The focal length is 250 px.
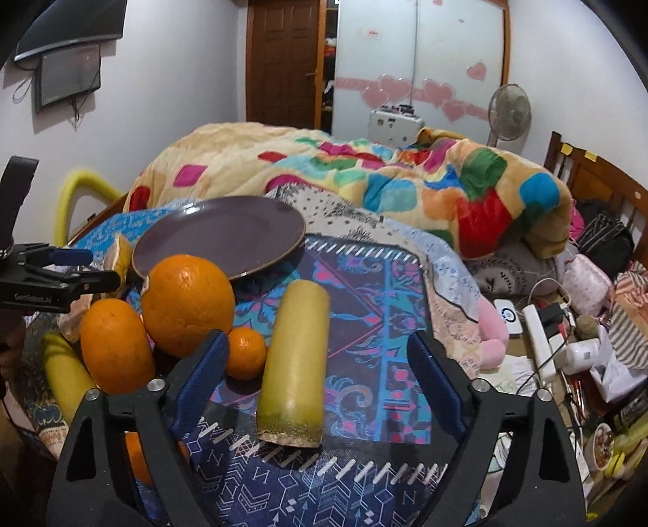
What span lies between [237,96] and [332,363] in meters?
2.935

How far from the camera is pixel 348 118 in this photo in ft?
5.632

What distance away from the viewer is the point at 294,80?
6.597 ft

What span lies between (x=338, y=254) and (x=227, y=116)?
259.0 centimetres

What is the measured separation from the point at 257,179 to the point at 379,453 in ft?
1.620

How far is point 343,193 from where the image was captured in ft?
1.627

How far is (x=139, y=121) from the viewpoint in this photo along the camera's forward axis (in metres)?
1.075

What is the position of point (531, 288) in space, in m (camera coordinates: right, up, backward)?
(0.522, -0.048, -0.439)

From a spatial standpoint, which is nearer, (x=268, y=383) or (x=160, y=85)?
(x=268, y=383)

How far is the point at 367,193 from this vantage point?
0.507 metres

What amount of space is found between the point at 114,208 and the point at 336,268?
0.764 meters

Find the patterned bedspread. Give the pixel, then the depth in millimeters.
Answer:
[373, 316], 189 millimeters

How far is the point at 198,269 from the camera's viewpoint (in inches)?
5.23

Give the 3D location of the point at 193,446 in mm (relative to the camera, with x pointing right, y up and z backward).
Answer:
(-70, -100, -102)

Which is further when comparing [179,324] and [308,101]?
[308,101]

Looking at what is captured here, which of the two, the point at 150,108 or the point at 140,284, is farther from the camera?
the point at 150,108

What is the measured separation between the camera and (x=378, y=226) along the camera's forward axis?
0.937 ft

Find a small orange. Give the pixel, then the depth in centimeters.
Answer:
(246, 353), 13.5 centimeters

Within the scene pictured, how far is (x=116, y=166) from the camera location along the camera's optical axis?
1011 millimetres
